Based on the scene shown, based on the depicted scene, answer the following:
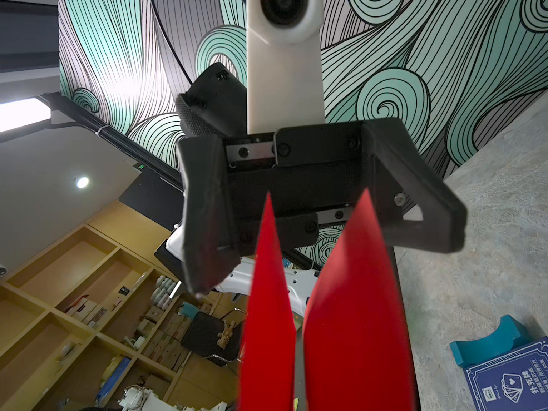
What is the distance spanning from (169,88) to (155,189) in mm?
357

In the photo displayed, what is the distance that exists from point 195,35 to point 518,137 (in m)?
0.67

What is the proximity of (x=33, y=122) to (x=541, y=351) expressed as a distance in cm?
100.2

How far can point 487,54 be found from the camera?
1.353 feet

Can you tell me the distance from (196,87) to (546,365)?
38.2 cm

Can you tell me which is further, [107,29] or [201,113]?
[107,29]

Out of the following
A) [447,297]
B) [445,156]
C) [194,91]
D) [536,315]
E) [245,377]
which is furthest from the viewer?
[445,156]

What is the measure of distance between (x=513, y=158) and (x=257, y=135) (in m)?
0.45

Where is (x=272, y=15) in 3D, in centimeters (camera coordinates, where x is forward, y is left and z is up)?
(12.7, 0.0, 9.4)

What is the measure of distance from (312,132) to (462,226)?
86 mm

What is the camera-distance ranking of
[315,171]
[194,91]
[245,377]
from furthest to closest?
[194,91], [315,171], [245,377]

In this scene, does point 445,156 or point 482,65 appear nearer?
point 482,65

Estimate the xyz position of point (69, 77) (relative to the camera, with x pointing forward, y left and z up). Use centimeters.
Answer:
(72.8, 57.5, 33.8)

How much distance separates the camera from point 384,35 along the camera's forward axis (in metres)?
0.45

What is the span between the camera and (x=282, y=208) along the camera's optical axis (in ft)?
0.50

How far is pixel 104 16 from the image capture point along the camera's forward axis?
0.60 meters

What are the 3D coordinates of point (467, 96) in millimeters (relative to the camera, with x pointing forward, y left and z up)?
(454, -392, 207)

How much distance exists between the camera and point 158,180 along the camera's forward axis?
87.8cm

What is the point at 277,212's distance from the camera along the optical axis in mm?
154

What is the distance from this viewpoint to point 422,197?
0.279ft

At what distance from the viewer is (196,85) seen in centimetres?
20.7

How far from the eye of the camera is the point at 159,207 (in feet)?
2.90

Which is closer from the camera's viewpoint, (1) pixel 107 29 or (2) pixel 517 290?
(2) pixel 517 290
